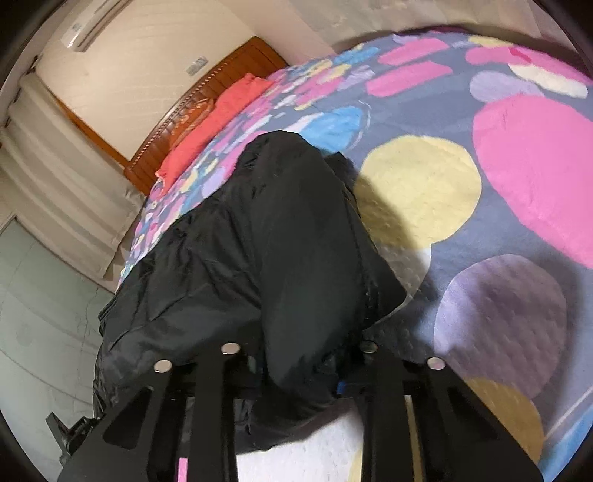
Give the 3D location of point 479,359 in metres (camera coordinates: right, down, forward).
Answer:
(0.081, 0.049, 0.069)

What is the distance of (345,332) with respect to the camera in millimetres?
75

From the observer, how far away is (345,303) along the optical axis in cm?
7.9

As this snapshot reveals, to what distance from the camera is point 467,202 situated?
107mm

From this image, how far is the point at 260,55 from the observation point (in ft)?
3.758

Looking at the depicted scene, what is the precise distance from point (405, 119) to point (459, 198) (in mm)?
113

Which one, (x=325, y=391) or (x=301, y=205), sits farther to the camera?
(x=301, y=205)

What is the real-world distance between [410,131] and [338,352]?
0.614ft

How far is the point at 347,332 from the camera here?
0.247ft

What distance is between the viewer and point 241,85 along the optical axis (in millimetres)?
1053

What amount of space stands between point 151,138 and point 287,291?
1.858 metres

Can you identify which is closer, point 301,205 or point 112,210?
point 301,205

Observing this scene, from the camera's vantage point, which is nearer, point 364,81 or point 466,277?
point 466,277

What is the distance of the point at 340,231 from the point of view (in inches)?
3.72

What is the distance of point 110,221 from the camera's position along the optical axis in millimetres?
1470

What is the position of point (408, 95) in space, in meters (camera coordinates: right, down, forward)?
(0.124, -0.176, 0.193)

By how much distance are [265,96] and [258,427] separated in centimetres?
104.4

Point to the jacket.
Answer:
(259,241)
